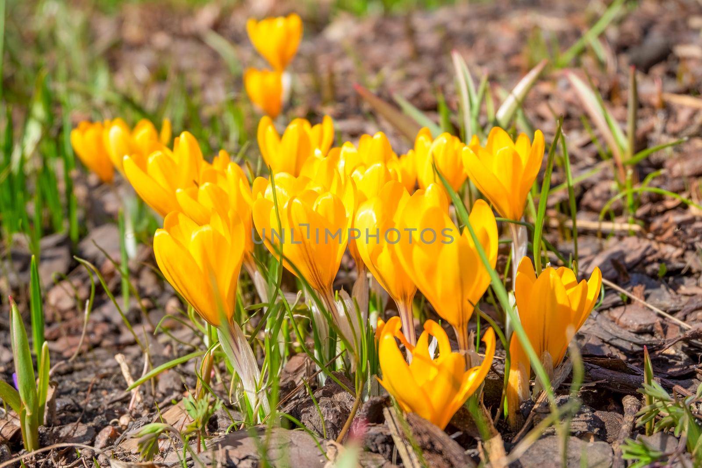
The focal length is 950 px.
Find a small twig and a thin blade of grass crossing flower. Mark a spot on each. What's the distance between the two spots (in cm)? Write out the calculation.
Small twig: at (646, 304), depth: about 49.9 cm
Thin blade of grass crossing flower: at (501, 294), depth: about 35.8 cm
Offset in the image plane: about 9.9 cm
Depth offset = 49.9 - 35.8 = 14.1 cm
Distance = sqrt(offset in the image plane^2 + depth offset^2) = sqrt(9.9^2 + 14.1^2) = 17.2 cm
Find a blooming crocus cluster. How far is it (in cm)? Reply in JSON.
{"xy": [357, 225], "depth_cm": 38.6}
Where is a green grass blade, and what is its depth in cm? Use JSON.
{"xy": [543, 201], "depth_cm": 40.7}
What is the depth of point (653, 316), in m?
0.497
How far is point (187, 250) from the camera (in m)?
0.379
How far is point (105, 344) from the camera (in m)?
0.573
